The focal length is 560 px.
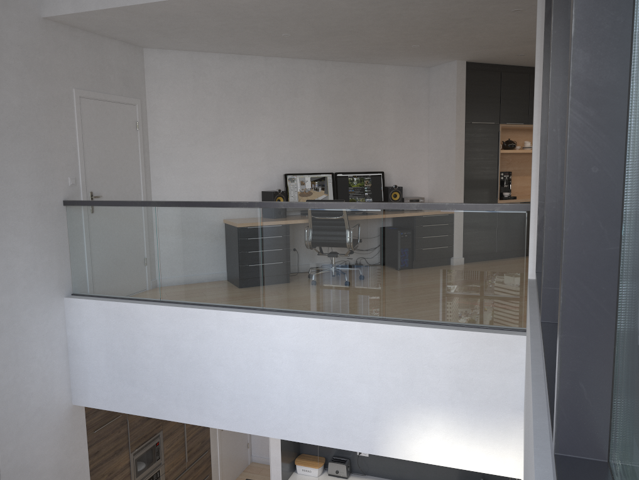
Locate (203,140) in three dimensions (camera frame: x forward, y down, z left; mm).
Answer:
(6568, -1170, 1363)

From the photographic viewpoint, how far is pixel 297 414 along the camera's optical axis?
451 centimetres

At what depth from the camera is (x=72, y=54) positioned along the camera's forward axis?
17.1ft

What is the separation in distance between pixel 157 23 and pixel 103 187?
66.7 inches

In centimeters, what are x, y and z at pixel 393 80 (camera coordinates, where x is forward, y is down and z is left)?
(755, -216, -101)

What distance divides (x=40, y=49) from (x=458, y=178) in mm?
5086

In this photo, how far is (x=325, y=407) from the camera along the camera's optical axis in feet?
14.5

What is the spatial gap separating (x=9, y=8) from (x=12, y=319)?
2.56 meters

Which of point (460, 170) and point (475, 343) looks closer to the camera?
point (475, 343)

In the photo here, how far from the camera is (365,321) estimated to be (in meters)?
4.23

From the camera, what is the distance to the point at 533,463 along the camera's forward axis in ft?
5.10

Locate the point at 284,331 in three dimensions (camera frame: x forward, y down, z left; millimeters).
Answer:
(4452, 728, 276)

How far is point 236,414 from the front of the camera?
4.71 m

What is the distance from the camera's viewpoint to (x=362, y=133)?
7.44 metres

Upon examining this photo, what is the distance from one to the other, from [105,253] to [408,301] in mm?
2805

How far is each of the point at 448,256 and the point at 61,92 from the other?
376 cm

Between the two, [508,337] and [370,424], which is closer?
[508,337]

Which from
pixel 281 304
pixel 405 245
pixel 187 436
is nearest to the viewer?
pixel 405 245

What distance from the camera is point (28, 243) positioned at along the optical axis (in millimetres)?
4813

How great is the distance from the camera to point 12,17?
4.59 meters

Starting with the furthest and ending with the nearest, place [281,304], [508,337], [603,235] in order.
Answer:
1. [281,304]
2. [508,337]
3. [603,235]

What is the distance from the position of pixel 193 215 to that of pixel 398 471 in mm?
4261

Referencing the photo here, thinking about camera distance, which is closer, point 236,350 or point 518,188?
point 236,350
